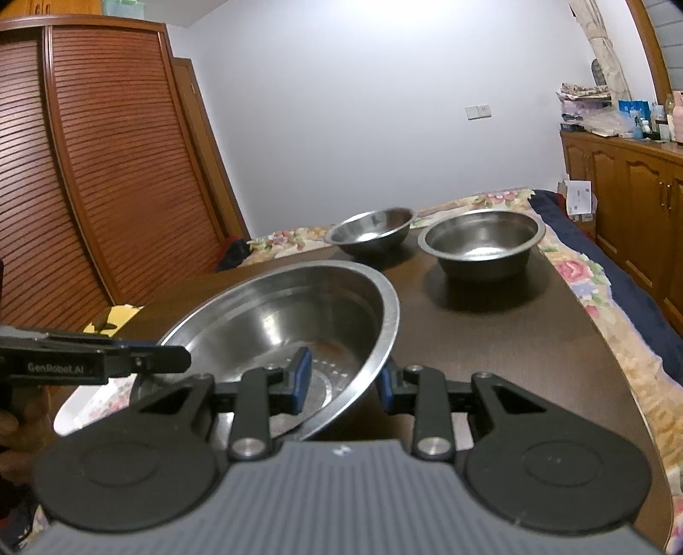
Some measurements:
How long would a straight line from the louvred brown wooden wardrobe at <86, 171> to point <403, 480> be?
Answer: 123 cm
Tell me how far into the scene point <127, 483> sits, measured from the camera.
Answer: 4 cm
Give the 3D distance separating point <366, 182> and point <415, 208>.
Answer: 39 cm
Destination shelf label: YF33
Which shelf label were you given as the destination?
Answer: YF33.
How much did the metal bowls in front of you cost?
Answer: I can't tell what they cost from a photo.
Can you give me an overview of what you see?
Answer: I see three shiny metal bowls on a dark brown tabletop, with the largest one tilted close to my gripper. Flowered fabric shows around the table's edges. Behind it are a plain wall, a slatted wooden wardrobe on the left and a wooden cabinet with clutter on top on the right.
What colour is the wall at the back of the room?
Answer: White.
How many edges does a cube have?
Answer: A cube has twelve edges.
